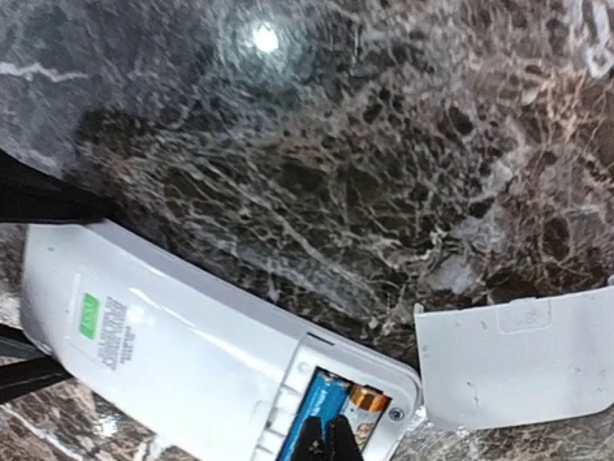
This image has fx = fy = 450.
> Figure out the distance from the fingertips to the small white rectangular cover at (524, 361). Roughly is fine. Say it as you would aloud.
five centimetres
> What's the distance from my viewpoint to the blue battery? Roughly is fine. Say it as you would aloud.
eleven centimetres
